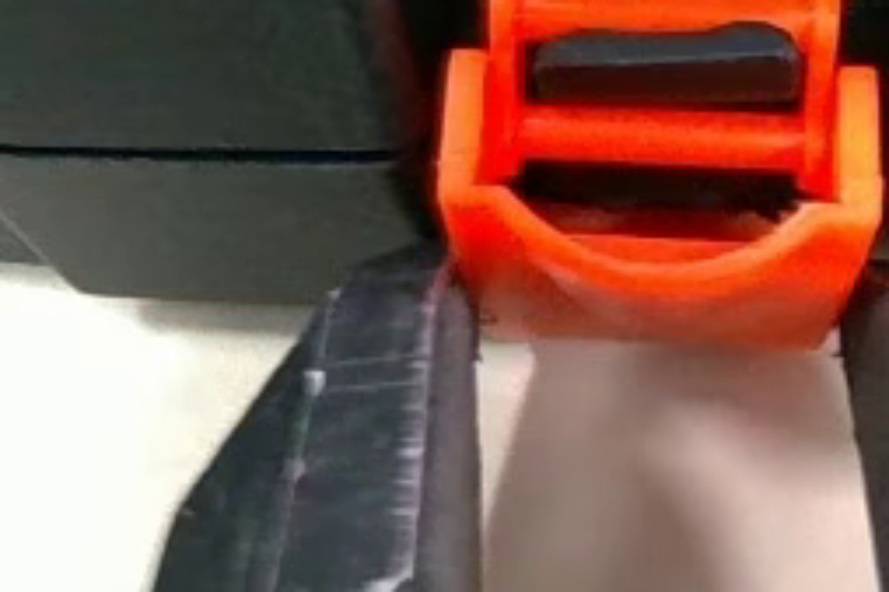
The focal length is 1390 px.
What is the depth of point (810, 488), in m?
0.114
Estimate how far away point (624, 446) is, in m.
0.118
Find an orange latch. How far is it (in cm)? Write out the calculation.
Location: (554, 267)
Opposite edges: (443, 147), (880, 162)
Apparent span = √((880 − 443)² + (162 − 147)²) = 437 px
Real span ≈ 2.7 cm
Depth = focal length × real span / apparent span = 1390 × 2.7 / 437 = 8.6 cm
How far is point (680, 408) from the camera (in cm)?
12.0
